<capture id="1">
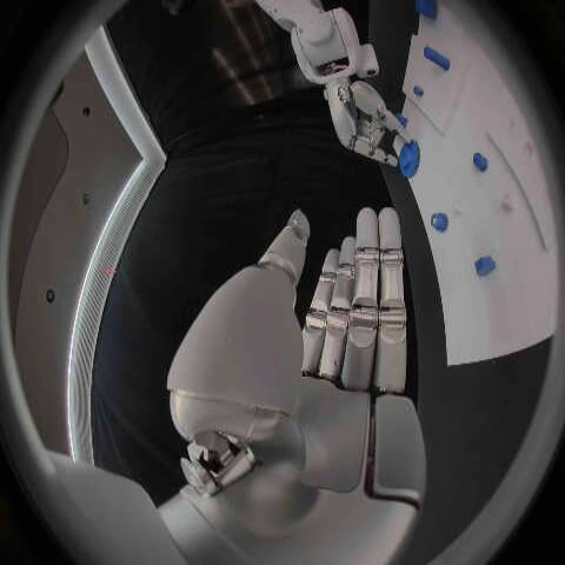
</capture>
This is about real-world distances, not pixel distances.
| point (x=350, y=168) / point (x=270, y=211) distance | 21.8 in |
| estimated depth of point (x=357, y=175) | 32.3 in |
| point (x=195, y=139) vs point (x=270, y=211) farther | point (x=195, y=139) |
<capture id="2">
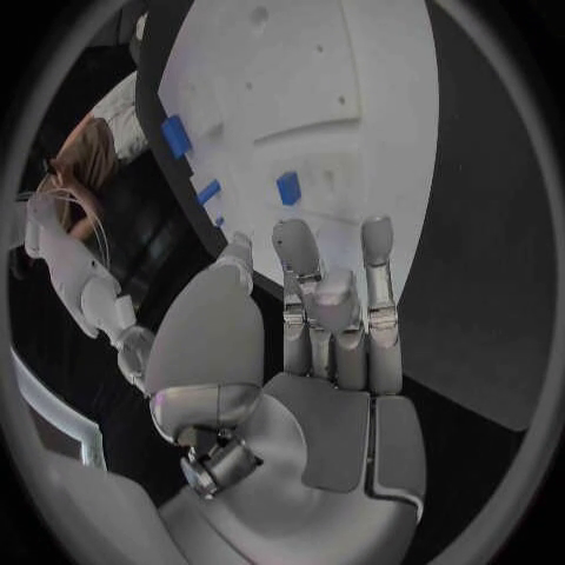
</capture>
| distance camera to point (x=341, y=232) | 6.2 in |
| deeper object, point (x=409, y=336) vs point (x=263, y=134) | point (x=409, y=336) |
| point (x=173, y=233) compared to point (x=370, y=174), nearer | point (x=370, y=174) |
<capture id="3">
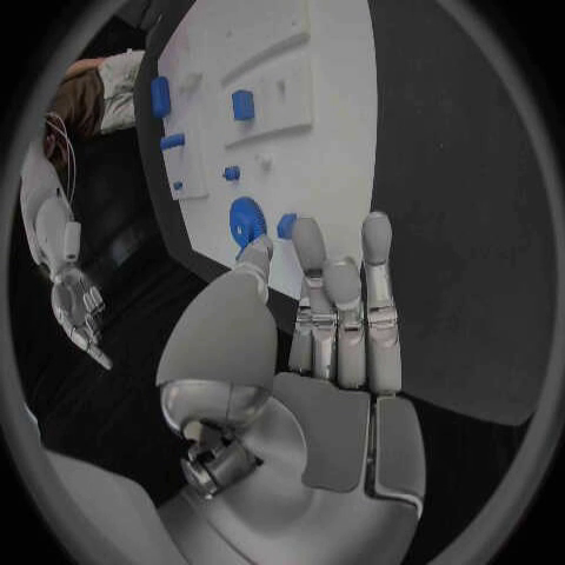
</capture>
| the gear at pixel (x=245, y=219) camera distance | 7.1 in |
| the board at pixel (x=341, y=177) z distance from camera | 4.8 in |
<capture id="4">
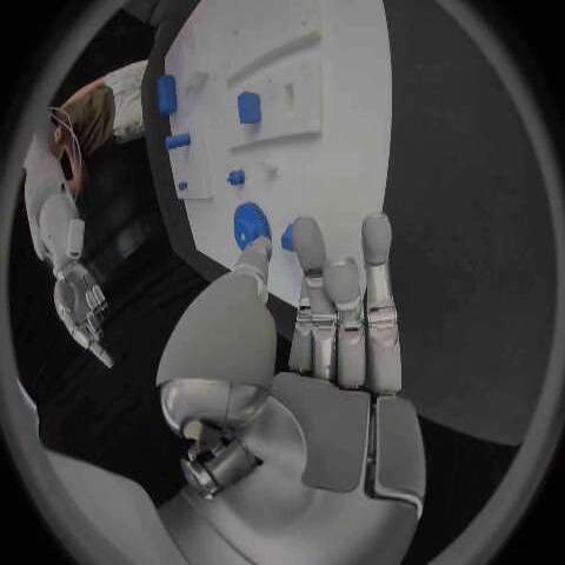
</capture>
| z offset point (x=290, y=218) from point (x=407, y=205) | 2.6 in |
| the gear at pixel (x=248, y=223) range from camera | 7.0 in |
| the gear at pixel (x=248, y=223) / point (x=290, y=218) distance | 1.9 in |
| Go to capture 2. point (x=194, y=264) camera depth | 49.6 in |
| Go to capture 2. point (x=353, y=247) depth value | 6.2 in |
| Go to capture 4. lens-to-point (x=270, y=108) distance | 4.4 in |
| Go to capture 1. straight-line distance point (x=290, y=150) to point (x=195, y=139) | 36.5 in |
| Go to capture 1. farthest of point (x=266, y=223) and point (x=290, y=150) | point (x=290, y=150) |
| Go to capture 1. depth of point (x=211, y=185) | 36.5 in |
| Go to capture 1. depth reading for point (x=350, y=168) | 33.4 in |
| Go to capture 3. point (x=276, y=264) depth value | 8.4 in |
